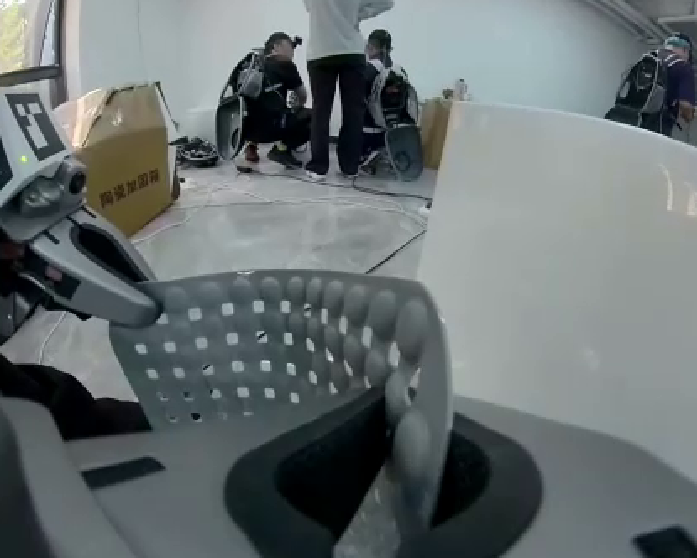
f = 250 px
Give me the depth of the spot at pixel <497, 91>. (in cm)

218.8 cm

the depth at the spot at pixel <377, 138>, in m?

1.738 m

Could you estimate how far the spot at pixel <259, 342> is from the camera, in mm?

187 mm

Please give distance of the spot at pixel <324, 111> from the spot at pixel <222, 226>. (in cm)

98.2 cm

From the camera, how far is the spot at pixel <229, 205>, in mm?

1283 mm

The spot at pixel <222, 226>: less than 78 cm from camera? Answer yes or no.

no

